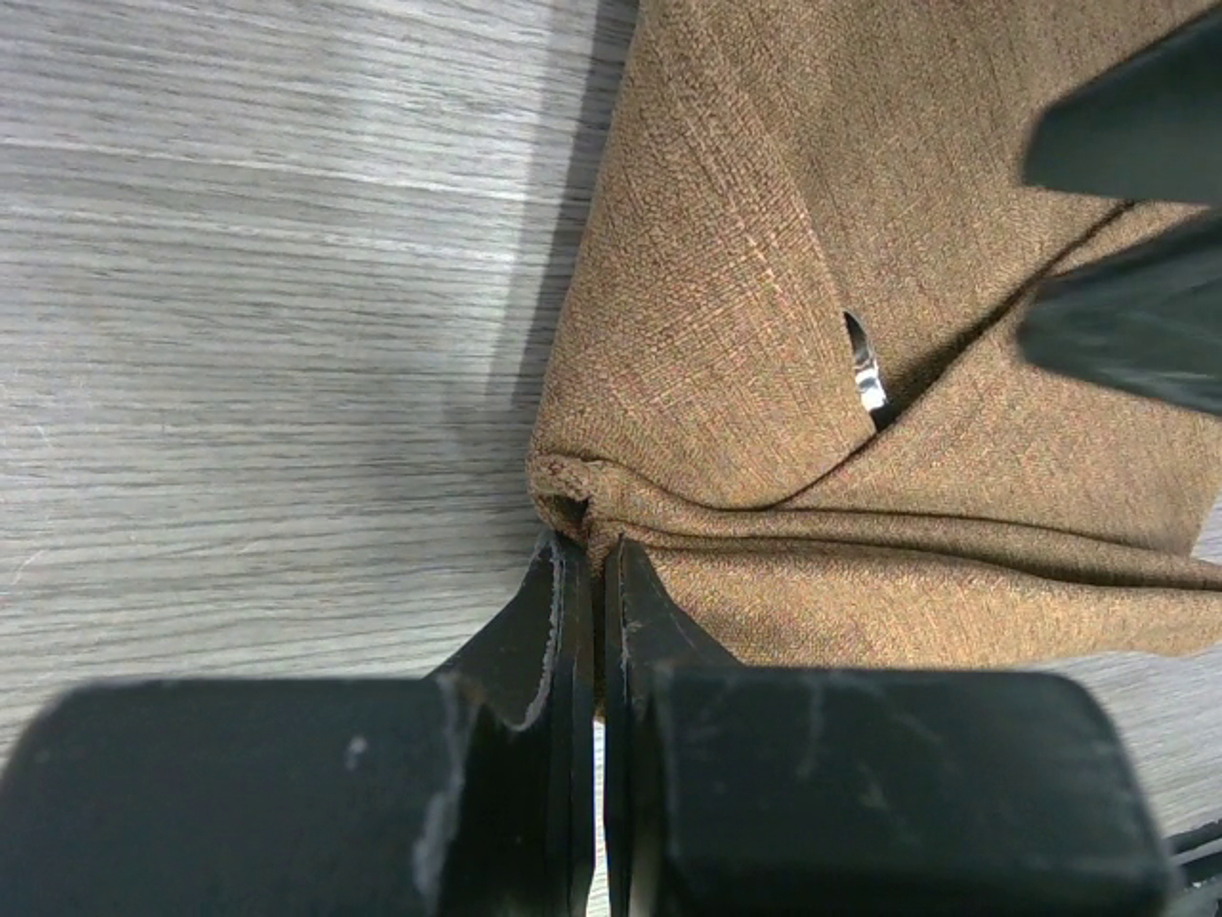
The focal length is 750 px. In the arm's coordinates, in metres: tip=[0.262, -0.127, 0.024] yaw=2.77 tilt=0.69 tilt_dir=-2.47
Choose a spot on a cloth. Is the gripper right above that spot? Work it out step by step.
Cloth: pixel (812, 157)
Where the gripper would land: (573, 531)
Gap right in the image ≈ 0.051 m
Gap up in the image ≈ 0.077 m
Image right, in the arm's axes = (cos(yaw), sin(yaw)) = (cos(2.77), sin(2.77)) = (-0.932, 0.363)
Image up, in the arm's axes = (-sin(yaw), cos(yaw)) = (-0.363, -0.932)
Move = gap right × image right + gap up × image up = 0.051 × (-0.932, 0.363) + 0.077 × (-0.363, -0.932) = (-0.075, -0.053) m
Target = tip + move = (0.262, -0.127) + (-0.075, -0.053) = (0.187, -0.180) m
Distance to move = √((-0.075)² + (-0.053)²) = 0.092 m
Lined up (within 0.02 m)? 0.092 ≥ 0.02, so no
